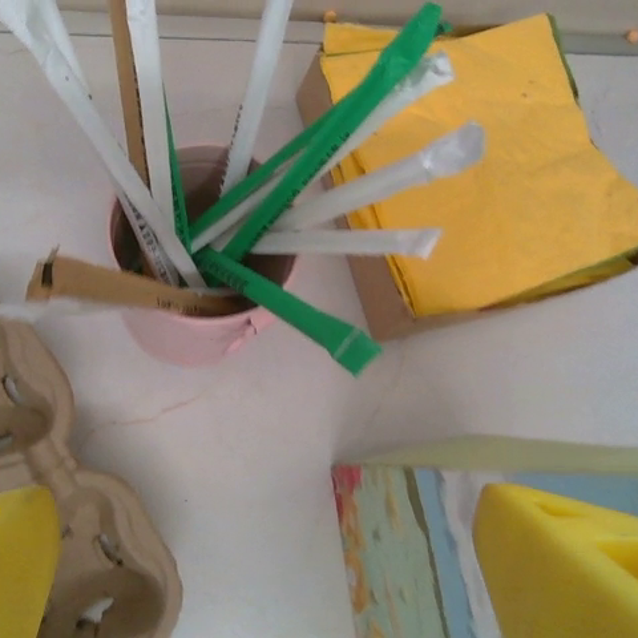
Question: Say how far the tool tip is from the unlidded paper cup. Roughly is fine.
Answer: 214 mm.

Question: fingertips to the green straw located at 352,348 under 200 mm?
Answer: Yep.

